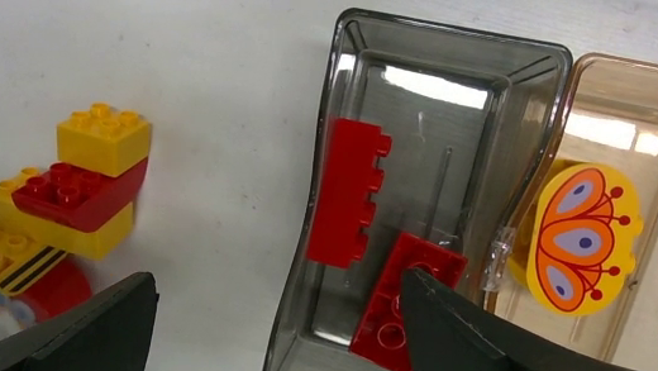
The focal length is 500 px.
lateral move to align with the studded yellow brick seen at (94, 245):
left by 9.0 cm
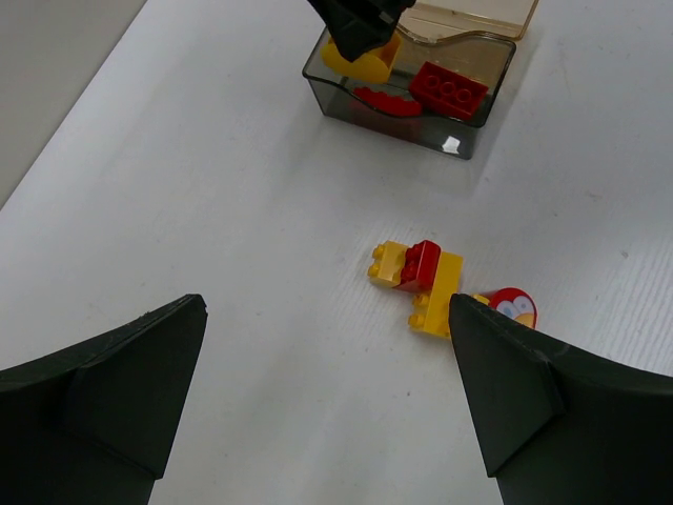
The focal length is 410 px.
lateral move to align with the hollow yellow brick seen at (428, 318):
right by 7.2 cm
